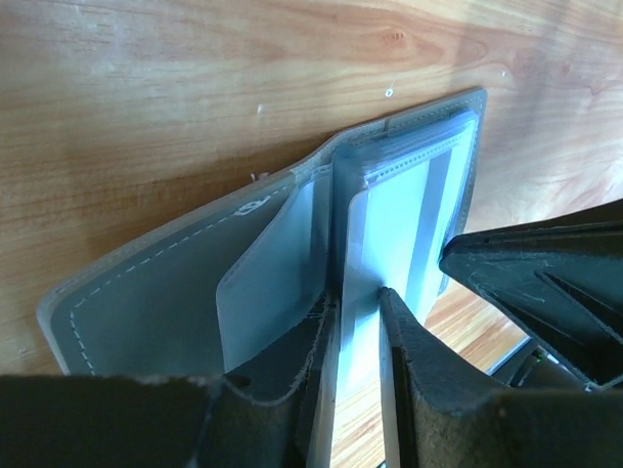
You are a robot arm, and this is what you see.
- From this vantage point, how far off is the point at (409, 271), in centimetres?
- The depth is 15.9 centimetres.
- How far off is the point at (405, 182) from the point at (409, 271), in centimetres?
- Looks like 4.1 centimetres.
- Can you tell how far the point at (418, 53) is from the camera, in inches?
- 5.3 inches from the camera.
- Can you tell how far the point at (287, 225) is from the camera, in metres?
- It's about 0.121 metres away.
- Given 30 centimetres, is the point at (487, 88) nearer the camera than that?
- yes
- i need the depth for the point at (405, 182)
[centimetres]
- I'd say 13.1 centimetres.
